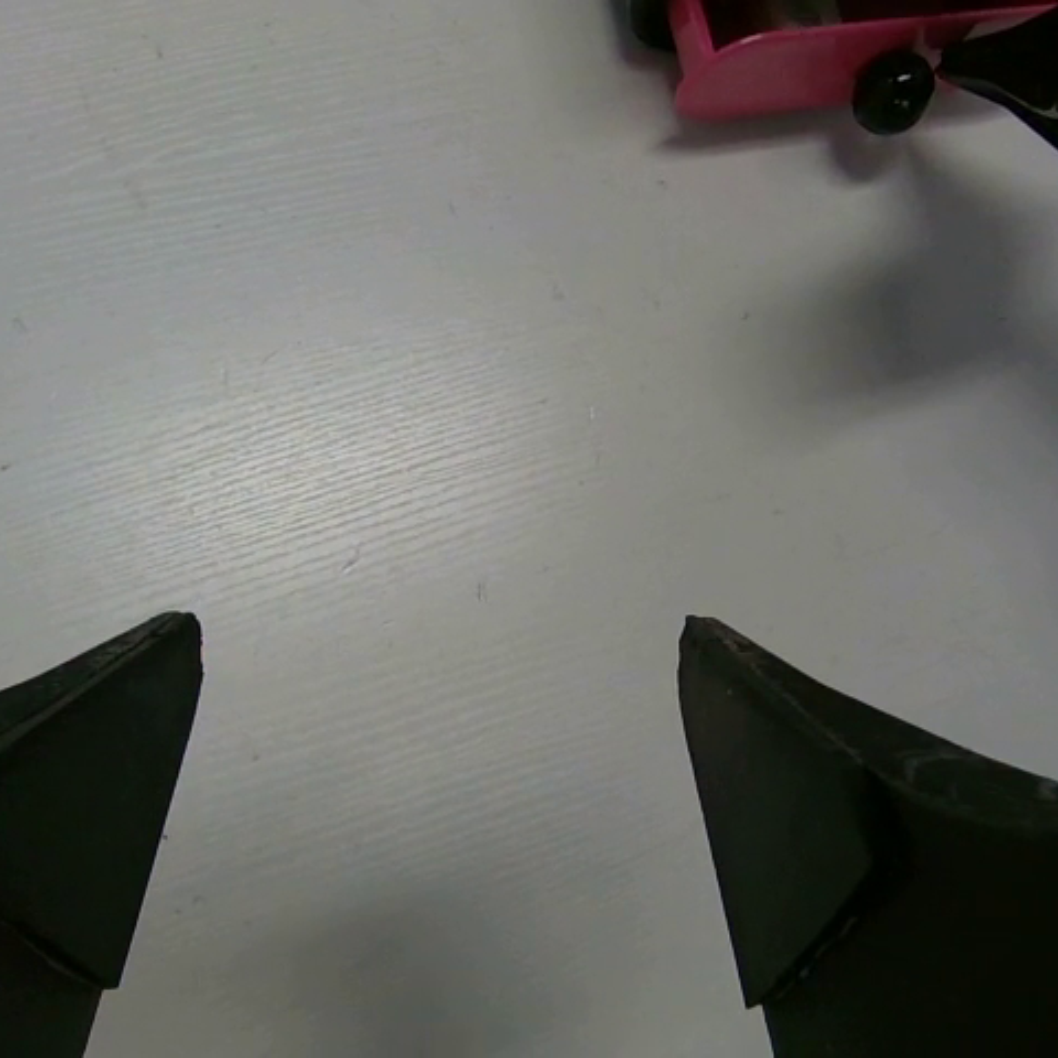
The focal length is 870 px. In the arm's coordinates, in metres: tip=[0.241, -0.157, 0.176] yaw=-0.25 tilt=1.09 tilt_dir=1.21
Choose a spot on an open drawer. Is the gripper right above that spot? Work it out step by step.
Open drawer: pixel (792, 62)
Where the gripper would land: (358, 672)
Offset right in the image ≈ 0.154 m
Offset up in the image ≈ 0.228 m
Image right, in the arm's axes = (cos(yaw), sin(yaw)) = (cos(-0.25), sin(-0.25)) = (0.969, -0.247)
Image up, in the arm's axes = (-sin(yaw), cos(yaw)) = (0.247, 0.969)
Move = offset right · image right + offset up · image up = 0.154 · (0.969, -0.247) + 0.228 · (0.247, 0.969) = (0.206, 0.183) m
Goal = tip + move = (0.241, -0.157) + (0.206, 0.183) = (0.447, 0.026) m
Length of the move = √(0.206² + 0.183²) = 0.276 m
Lined up (within 0.02 m)? 0.276 ≥ 0.02, so no
